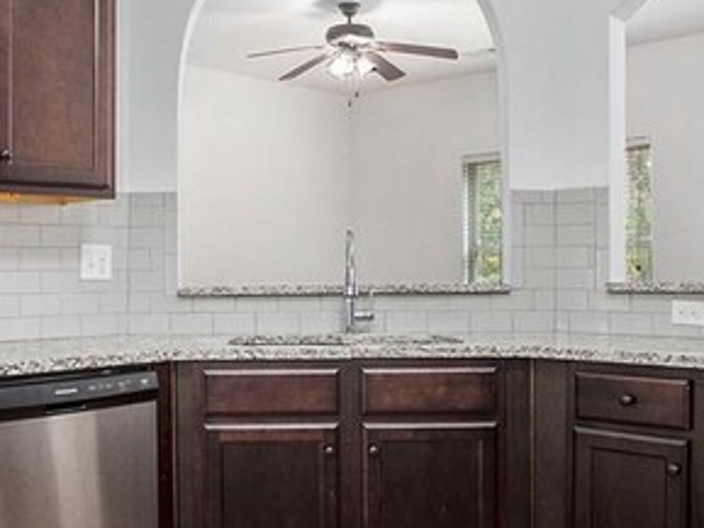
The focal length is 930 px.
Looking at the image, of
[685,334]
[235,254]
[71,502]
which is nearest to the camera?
[71,502]

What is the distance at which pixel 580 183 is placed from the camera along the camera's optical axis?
323cm

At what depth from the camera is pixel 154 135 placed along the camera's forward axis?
319 centimetres

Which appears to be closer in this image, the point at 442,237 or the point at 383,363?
the point at 383,363

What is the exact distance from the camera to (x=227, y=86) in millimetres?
7657

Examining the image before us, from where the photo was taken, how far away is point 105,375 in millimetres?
2506

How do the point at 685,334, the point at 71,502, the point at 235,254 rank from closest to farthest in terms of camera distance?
the point at 71,502
the point at 685,334
the point at 235,254

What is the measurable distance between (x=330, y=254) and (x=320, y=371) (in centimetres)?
570

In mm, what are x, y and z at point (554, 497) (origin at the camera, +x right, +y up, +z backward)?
(589, -686, -2775)

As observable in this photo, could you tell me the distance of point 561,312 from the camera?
3.25 meters

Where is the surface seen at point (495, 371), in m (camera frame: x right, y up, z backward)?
(0.42, -0.32, -2.81)

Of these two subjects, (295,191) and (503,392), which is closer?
(503,392)

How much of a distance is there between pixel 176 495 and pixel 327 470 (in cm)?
45

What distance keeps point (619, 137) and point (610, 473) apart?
117 cm

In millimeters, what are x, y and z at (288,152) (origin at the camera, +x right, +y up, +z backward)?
(-560, 977, -8145)

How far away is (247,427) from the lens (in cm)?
273

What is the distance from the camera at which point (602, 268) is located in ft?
10.4

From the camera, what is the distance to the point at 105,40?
9.28ft

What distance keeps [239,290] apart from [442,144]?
203 inches

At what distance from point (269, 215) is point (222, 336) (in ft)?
15.9

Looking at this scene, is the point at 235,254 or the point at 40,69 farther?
the point at 235,254

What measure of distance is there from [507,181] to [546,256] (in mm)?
294

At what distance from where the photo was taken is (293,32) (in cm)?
659
